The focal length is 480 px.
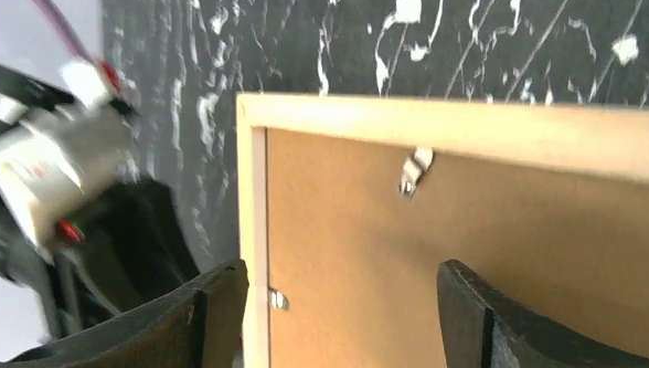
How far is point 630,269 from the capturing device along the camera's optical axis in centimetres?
11.3

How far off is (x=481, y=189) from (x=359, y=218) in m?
0.06

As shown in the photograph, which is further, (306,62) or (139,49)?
(139,49)

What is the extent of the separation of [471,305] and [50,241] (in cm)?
22.4

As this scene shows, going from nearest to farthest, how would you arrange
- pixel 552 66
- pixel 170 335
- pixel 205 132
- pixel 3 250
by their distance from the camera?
pixel 170 335
pixel 552 66
pixel 3 250
pixel 205 132

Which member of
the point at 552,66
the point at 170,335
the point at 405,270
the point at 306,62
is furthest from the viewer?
the point at 306,62

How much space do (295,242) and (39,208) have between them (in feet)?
0.39

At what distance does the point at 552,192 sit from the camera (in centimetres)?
12.9

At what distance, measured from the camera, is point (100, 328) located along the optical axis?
9.3 centimetres

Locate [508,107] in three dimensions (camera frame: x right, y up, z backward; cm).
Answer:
(5.4, 2.2, -13.7)

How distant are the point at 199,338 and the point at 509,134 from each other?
9.9 cm

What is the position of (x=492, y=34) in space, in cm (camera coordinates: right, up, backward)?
(5.3, 4.6, -14.8)

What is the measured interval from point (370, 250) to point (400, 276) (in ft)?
0.06

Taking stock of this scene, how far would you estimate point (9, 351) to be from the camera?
61.7 centimetres

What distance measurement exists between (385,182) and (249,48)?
5.11 inches

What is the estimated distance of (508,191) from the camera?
5.55 inches

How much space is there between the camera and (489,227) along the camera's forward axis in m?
0.15

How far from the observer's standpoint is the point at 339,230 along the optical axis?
0.21 metres

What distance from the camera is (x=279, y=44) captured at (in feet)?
0.81

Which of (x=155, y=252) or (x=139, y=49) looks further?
(x=139, y=49)

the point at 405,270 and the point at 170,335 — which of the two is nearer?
the point at 170,335

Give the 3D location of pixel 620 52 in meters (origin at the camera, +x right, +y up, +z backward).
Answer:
(0.076, 0.034, -0.118)

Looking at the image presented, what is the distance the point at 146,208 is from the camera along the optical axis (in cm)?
28.1
